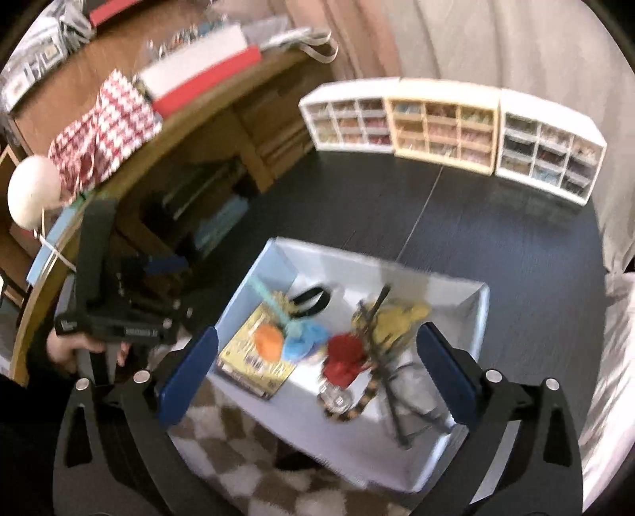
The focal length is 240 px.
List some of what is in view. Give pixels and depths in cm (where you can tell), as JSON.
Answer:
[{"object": "glasses", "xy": [405, 401]}, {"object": "box", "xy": [460, 302], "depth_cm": 18.2}]

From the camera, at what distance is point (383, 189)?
35.8 centimetres

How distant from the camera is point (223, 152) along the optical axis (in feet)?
1.614

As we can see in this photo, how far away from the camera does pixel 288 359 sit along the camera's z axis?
0.196 metres

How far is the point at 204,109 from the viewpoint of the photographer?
1.102 feet

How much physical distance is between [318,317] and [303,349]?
0.237 ft

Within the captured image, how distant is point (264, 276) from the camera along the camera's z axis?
25.9 cm

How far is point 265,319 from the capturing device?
231mm

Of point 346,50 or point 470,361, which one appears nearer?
point 470,361

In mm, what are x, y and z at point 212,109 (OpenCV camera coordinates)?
(-187, -262, 350)

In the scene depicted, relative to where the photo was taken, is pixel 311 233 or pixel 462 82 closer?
pixel 311 233

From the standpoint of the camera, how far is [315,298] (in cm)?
26.3

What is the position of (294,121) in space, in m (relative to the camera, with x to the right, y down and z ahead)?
(-0.064, -0.371, 0.596)

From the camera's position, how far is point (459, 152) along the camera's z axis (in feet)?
1.049

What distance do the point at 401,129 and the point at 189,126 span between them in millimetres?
359

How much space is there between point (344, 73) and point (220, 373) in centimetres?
89.3

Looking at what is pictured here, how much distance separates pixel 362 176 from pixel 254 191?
12.99 inches

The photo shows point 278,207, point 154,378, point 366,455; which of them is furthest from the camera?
point 278,207
